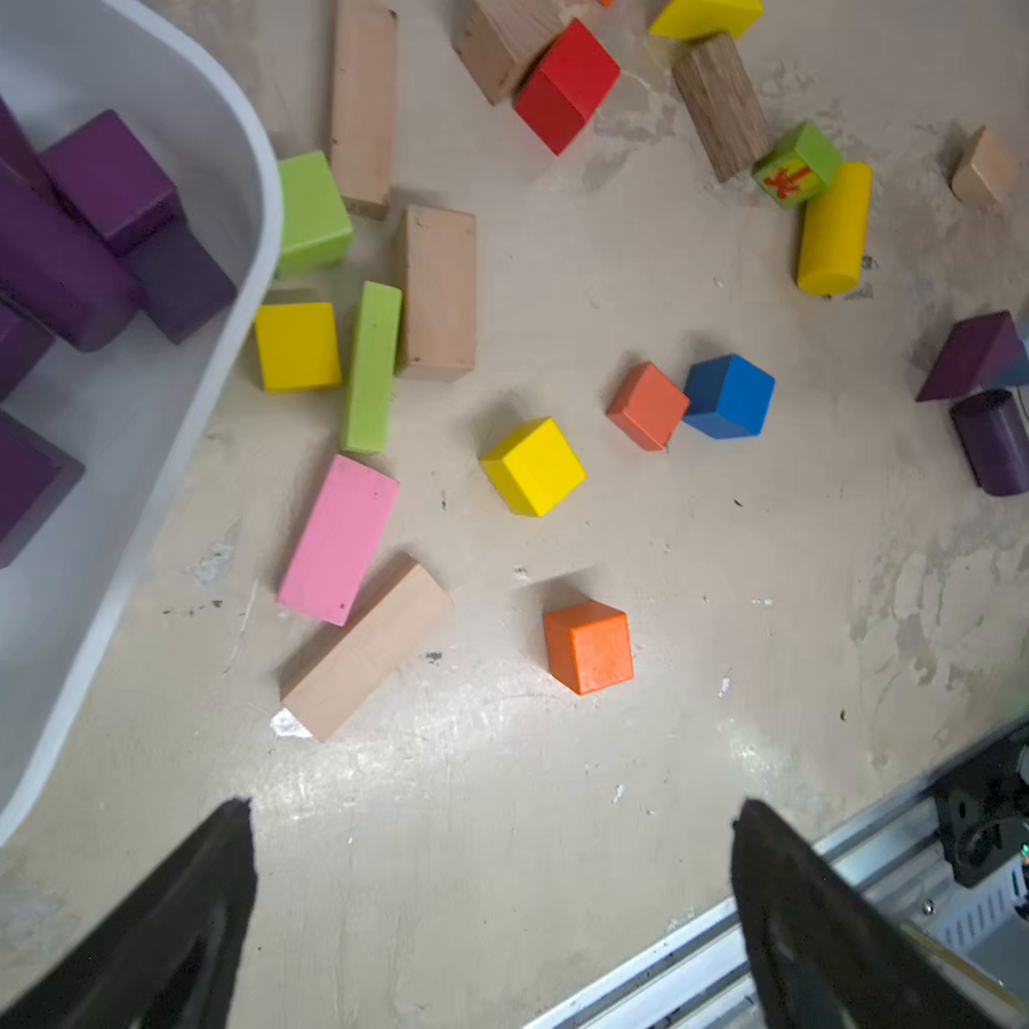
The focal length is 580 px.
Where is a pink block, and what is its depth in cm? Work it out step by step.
Pixel: (344, 530)
Opposite edges: (305, 527), (373, 555)
Size in the image = √((373 − 305)² + (555 − 527)²) = 74 px
Real size ≈ 2.8 cm
Distance from the camera = focal length × real size / size in the image = 580 × 2.8 / 74 = 21.9 cm
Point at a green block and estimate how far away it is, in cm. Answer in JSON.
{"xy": [383, 302], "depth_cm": 21.8}
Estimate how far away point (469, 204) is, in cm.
25.7
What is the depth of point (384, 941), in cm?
25.4
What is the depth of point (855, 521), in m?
0.341
